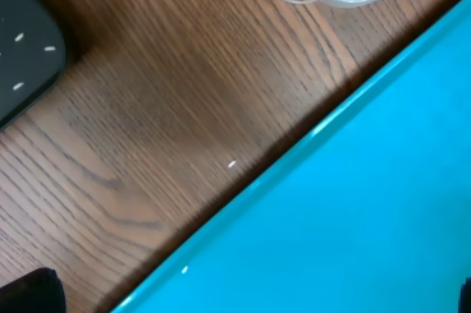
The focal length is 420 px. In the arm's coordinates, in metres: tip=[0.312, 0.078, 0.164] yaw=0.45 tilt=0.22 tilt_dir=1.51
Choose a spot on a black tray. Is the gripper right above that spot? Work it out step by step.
Black tray: at (19, 55)
Where the gripper would land: (231, 128)
Offset right in the picture ~ -0.118 m
Offset up in the picture ~ 0.045 m
Picture right, in the arm's axes = (cos(yaw), sin(yaw)) = (cos(0.45), sin(0.45)) = (0.900, 0.435)
Picture up, in the arm's axes = (-sin(yaw), cos(yaw)) = (-0.435, 0.900)
Move = offset right * picture right + offset up * picture up = -0.118 * (0.900, 0.435) + 0.045 * (-0.435, 0.900) = (-0.126, -0.011) m
New position = tip + move = (0.312, 0.078) + (-0.126, -0.011) = (0.186, 0.067) m
Distance to move = sqrt((-0.126)**2 + (-0.011)**2) = 0.126 m
Lined up (within 0.02 m)? 0.126 >= 0.02, so no
